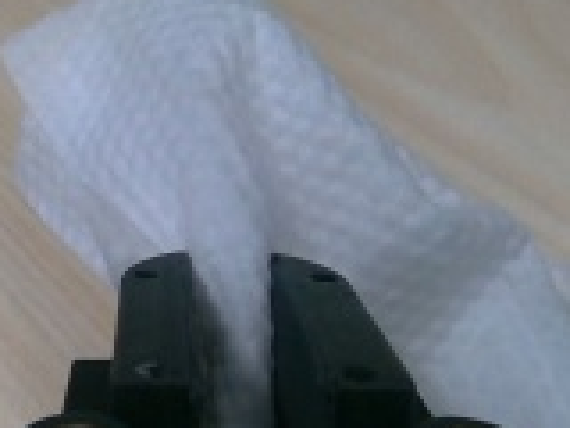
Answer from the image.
Question: Estimate the distance from the camera to the point at (539, 230).
Answer: 0.154 m.

Question: How much distance lies between the point at (539, 230) and the point at (340, 411), point to point?
Answer: That's roughly 0.094 m.

Question: Which is closer to where the photo was taken from, the point at (329, 55) or the point at (51, 297)?
Answer: The point at (51, 297), by the look of it.

Question: depth from camera for the point at (489, 362)
Answer: Its depth is about 0.090 m.

Question: what's the real distance the point at (329, 55) to the point at (489, 362)
Answer: About 0.096 m, straight-line.

Question: The point at (521, 94) closer than 0.4 m to the lens? Return a boolean.
Answer: true

